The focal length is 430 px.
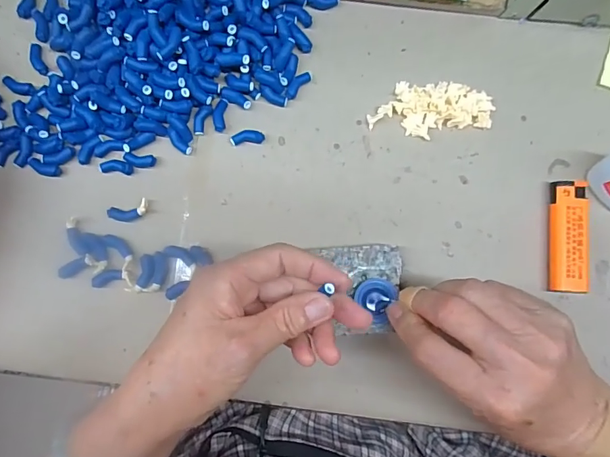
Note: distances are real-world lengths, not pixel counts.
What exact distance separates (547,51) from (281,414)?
0.355 m

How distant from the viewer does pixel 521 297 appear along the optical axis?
25.2cm

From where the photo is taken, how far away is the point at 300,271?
245mm

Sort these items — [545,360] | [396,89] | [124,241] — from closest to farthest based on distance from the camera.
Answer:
[545,360] → [124,241] → [396,89]

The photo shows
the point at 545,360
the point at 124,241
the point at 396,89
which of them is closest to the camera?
the point at 545,360

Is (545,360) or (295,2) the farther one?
(295,2)

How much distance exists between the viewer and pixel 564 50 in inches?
13.82

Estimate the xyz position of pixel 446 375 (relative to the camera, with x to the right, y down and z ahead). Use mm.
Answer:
(75, 79, 236)

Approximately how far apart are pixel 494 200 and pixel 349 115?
12.6 centimetres

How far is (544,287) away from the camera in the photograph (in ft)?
1.092

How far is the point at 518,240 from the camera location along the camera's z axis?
33.4cm

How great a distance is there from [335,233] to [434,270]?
0.078m

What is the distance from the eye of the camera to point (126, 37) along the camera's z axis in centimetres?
28.8

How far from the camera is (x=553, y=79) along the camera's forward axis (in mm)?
349

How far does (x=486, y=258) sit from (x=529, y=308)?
3.41 inches

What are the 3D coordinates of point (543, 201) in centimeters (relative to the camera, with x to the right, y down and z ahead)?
(17.6, -1.9, 33.9)

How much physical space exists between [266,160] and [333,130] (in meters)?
0.055

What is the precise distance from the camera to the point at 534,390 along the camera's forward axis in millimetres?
222

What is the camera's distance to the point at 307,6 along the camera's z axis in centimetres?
33.1

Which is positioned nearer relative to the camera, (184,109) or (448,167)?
(184,109)

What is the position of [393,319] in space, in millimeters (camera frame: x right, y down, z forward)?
(55, 58, 276)

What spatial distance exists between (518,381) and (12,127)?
359 millimetres

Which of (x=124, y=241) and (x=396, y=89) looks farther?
(x=396, y=89)
